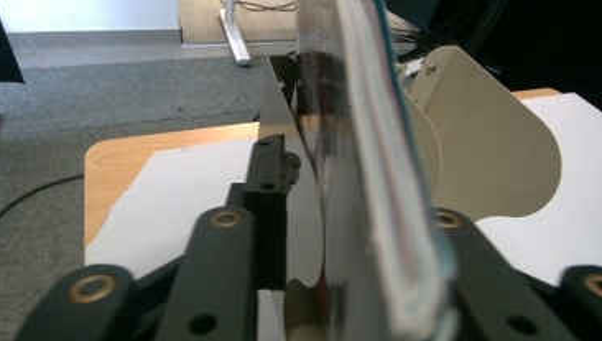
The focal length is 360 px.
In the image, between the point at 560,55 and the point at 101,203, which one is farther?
the point at 560,55

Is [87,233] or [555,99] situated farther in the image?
[555,99]

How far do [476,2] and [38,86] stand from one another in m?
1.950

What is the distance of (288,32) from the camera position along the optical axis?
2.005m

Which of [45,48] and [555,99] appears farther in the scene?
[45,48]

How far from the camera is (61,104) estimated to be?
1.307 metres

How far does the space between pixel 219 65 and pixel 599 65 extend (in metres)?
1.513

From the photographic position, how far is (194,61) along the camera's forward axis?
163.8 cm

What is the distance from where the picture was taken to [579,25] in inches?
53.02

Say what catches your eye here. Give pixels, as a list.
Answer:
- magazine [364, 139]

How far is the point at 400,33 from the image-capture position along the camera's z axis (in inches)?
86.80

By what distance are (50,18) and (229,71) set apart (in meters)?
0.739

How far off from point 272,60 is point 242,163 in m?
0.185

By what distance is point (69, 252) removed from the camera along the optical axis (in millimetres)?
954

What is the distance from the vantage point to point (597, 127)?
0.581 m

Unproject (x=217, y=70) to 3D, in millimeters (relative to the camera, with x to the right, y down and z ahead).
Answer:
(-383, -461, 1633)

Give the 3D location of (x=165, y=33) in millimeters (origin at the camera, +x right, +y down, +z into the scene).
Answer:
(-629, -633, 1634)

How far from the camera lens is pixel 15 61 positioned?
3.364 feet
